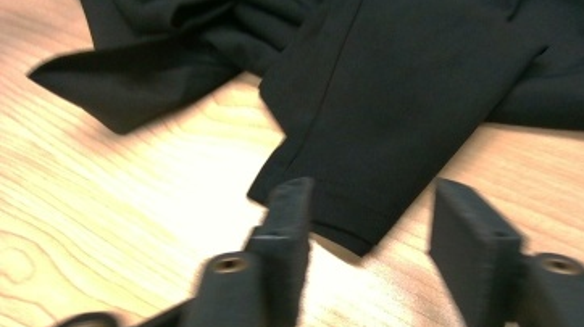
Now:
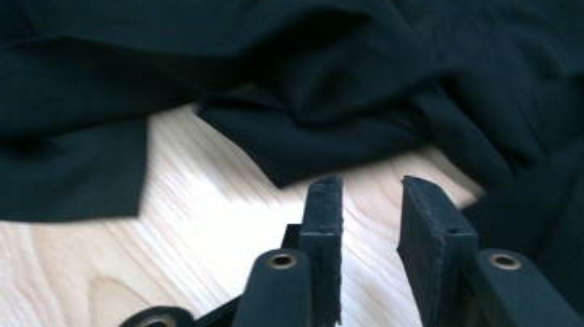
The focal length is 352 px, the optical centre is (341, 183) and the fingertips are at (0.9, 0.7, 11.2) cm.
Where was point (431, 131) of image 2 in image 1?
[232, 57]
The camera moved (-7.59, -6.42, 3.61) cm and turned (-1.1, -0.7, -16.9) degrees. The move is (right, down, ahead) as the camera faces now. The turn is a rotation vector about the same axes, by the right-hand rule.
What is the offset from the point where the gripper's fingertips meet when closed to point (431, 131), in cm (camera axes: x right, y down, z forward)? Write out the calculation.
Match in image 1: (232, 57)
Lens distortion: small
Without the rotation = (232, 57) rotated by (1.1, 0.7, 16.9) degrees = (278, 24)
Disparity in x = 278 - 431 = -153 px
Pixels from centre = 278 - 341 = -63 px
Depth = (focal length * move right - pixels from centre * move ahead) / disparity = (352 * (-7.59) - (-63) * 3.61) / (-153) = (-2671.68 - (-227.43)) / (-153) = -2444.25 / (-153) = 16.0 cm
Right of the camera = (x - centre x) * depth / focal length = (431 - 341) * 16.0 / 352 = 4.1 cm
Down from the camera = (y - centre y) * depth / focal length = (131 - 183) * 16.0 / 352 = -2.4 cm
Offset = (right, down, depth) - fingertips = (4.1, -2.4, 16.0) - (0.9, 0.7, 11.2) = (3.2, -3.1, 4.8) cm
Between the fingers? no
